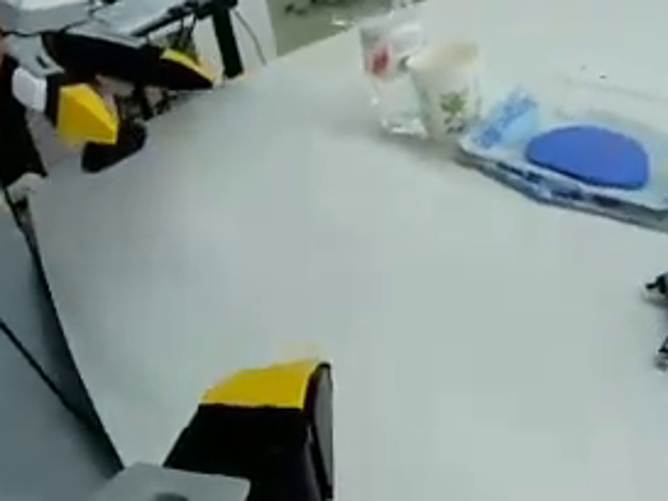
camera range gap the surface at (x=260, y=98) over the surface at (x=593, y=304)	40.5cm
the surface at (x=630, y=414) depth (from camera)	22.0cm
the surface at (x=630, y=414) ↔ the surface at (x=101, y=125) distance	32.2cm
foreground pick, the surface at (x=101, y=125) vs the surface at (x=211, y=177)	the surface at (x=101, y=125)
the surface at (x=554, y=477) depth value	21.2cm
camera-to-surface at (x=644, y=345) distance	24.5cm
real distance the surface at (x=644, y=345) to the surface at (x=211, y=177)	43.4cm
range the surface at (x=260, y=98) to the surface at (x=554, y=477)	59.8cm
